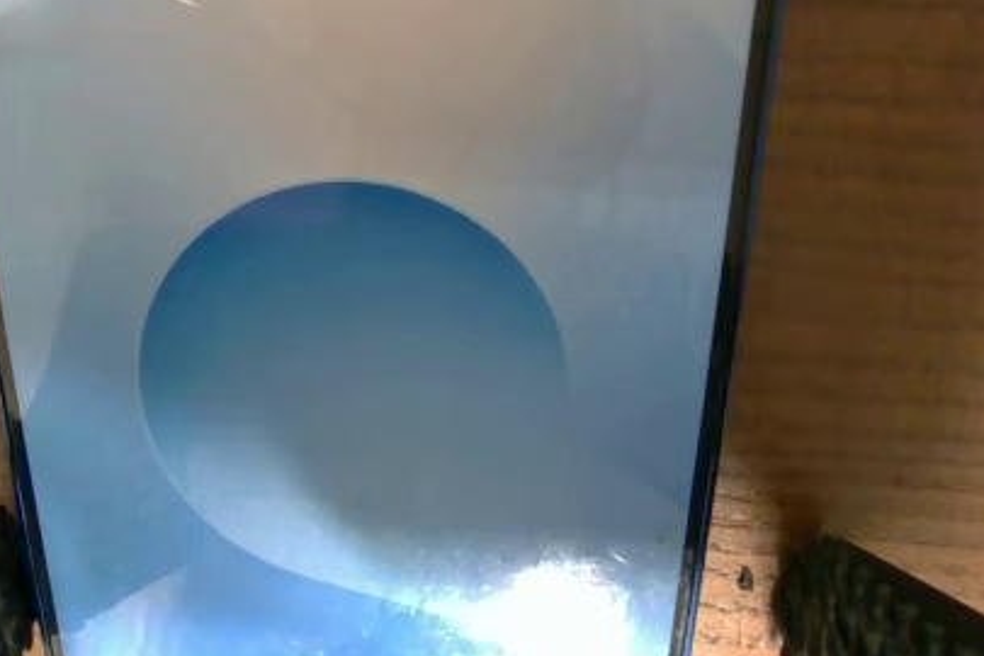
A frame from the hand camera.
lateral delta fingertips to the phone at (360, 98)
left 3 mm
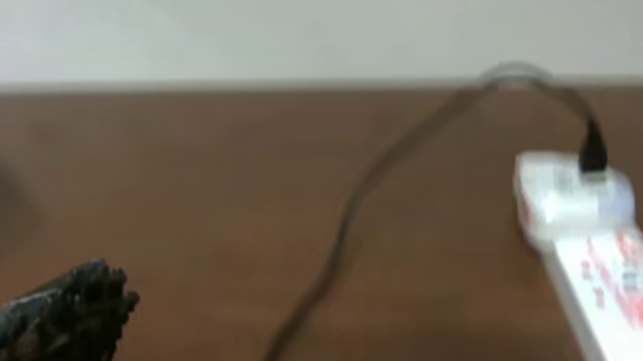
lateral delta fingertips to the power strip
right 132 mm
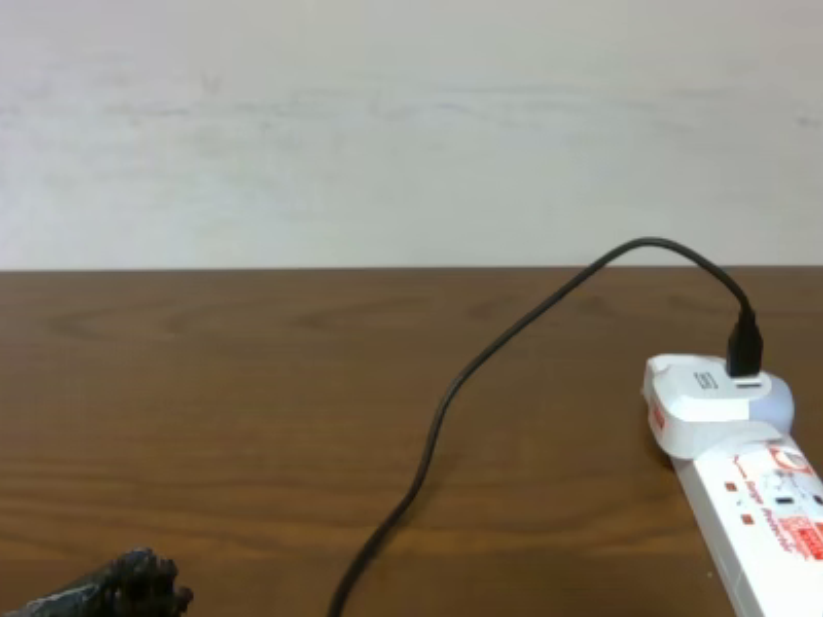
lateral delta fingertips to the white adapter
right 129 mm
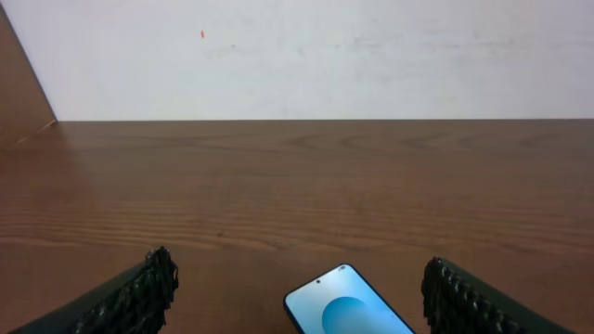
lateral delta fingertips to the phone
right 31 mm
